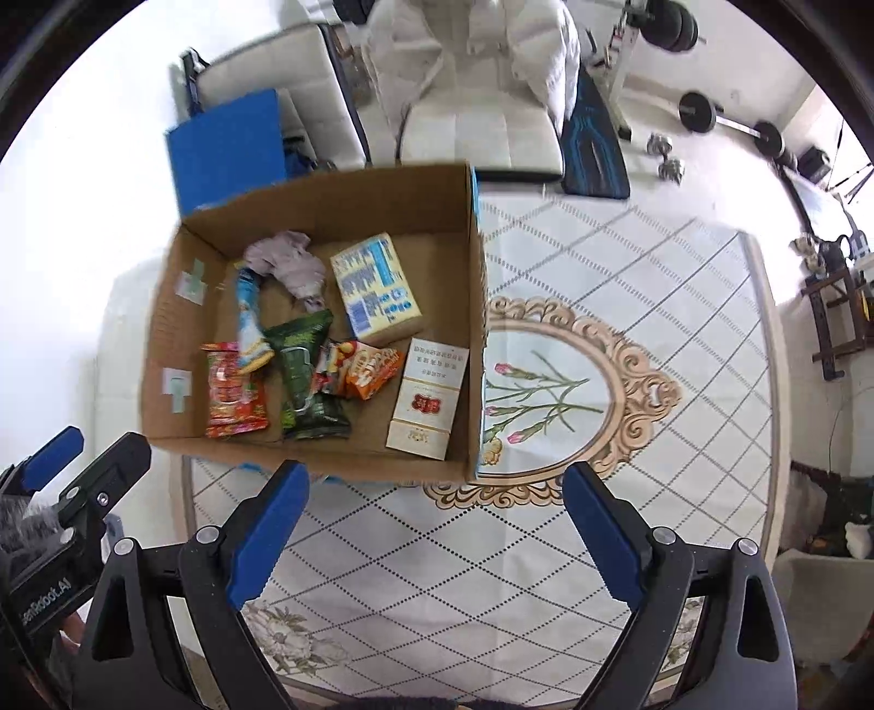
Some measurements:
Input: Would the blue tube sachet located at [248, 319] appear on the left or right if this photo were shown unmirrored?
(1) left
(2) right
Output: 1
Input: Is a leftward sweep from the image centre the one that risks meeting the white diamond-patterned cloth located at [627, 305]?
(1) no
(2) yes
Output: 1
